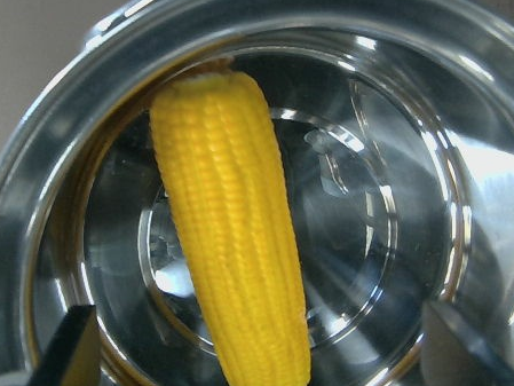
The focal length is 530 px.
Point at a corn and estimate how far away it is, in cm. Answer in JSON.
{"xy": [218, 156], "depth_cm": 21.0}
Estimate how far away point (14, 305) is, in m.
0.175
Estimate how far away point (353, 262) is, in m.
0.289
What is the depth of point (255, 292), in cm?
22.1
